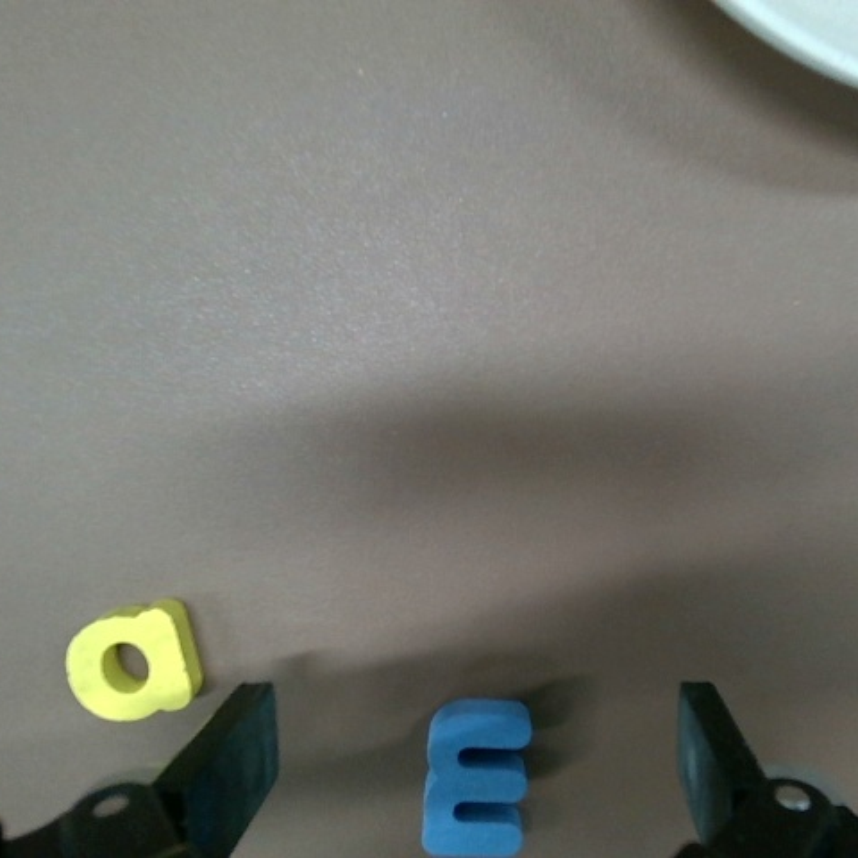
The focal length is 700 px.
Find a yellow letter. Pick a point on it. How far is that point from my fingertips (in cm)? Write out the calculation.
Where the fingertips would meet: at (478, 698), depth ≈ 16.4 cm
Yellow letter: at (156, 630), depth ≈ 15.6 cm
Forward = object depth − fingertip depth = 15.6 − 16.4 = -0.8 cm
Right of the fingertips ≈ -7.3 cm
Down from the fingertips ≈ -1.8 cm
Distance = √(forward² + right² + down²) = √((-0.8)² + (-7.3)² + (-1.8)²) = 7.6 cm
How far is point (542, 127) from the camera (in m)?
0.159
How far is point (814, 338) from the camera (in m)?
0.169
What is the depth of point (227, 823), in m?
0.126
